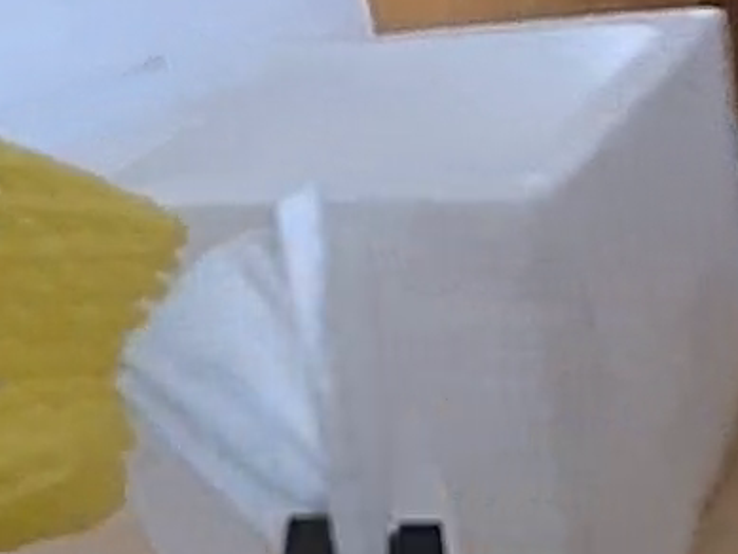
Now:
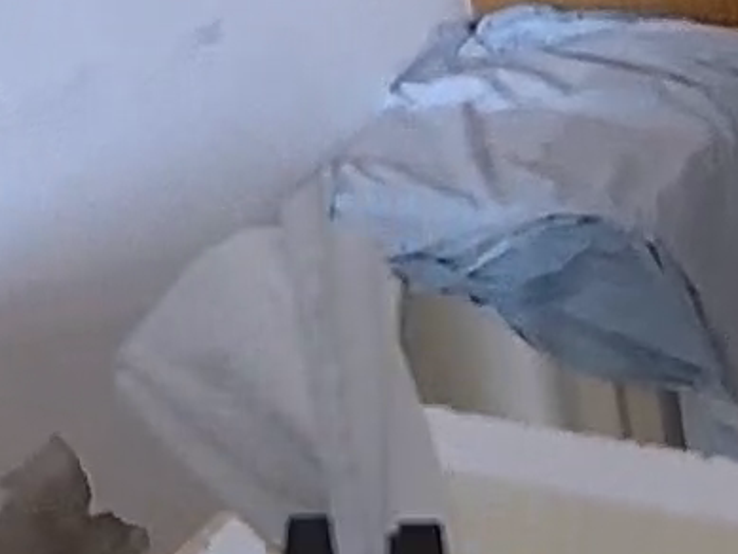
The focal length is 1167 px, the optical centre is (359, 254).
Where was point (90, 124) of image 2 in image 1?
[52, 130]
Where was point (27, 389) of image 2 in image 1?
out of view
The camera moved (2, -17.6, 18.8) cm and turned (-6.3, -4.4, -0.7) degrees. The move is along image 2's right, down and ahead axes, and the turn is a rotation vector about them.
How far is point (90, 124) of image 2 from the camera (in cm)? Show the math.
In image 1: (52, 130)
Lens distortion: too large to triangulate
Depth ≈ 123.6 cm
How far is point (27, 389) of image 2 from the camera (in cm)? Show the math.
In image 1: out of view, so can't triangulate
Depth ≈ 120.5 cm
